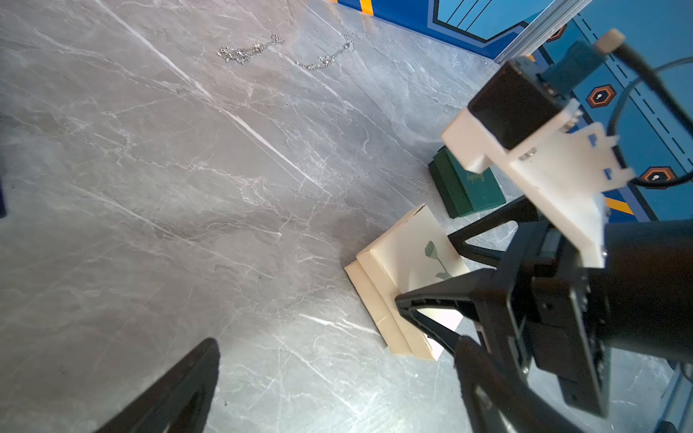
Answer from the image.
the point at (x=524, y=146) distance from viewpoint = 11.3 cm
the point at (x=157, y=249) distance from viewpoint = 17.6 cm
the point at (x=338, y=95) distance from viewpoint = 32.3 cm
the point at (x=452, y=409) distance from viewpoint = 23.1 cm
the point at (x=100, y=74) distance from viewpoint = 20.2 cm
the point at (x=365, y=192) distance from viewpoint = 28.1 cm
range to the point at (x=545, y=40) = 61.3 cm
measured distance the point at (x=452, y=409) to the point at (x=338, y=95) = 35.1 cm
